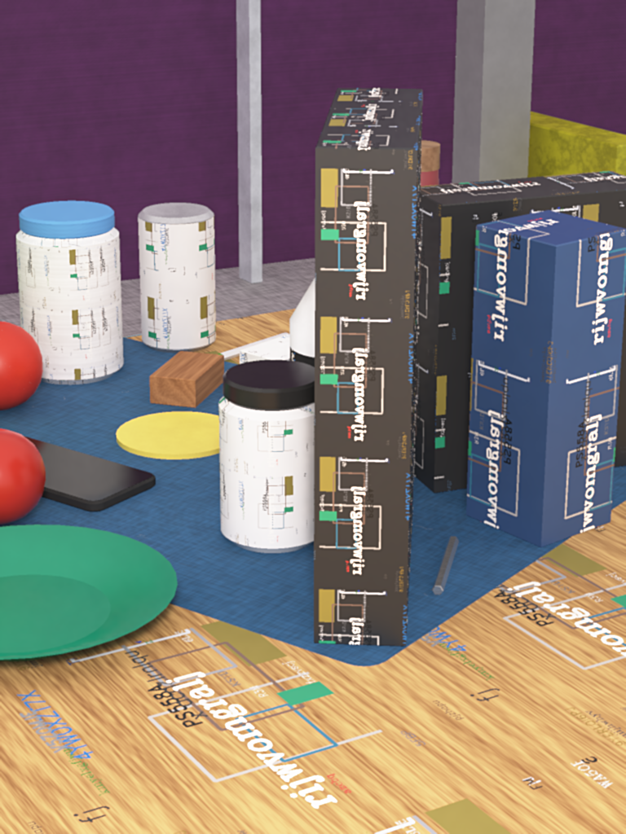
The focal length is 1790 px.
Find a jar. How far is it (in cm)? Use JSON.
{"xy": [72, 289], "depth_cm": 146.3}
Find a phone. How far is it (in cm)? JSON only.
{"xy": [89, 479], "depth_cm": 127.4}
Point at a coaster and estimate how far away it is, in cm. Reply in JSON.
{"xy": [171, 435], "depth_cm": 137.1}
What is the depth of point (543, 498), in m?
1.170
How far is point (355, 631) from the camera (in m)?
1.046
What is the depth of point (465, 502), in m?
1.257
